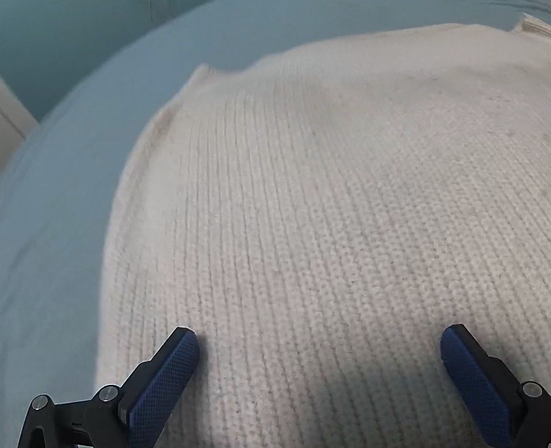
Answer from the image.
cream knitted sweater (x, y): (362,210)
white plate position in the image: white plate not found
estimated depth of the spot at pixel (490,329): 3.2 inches
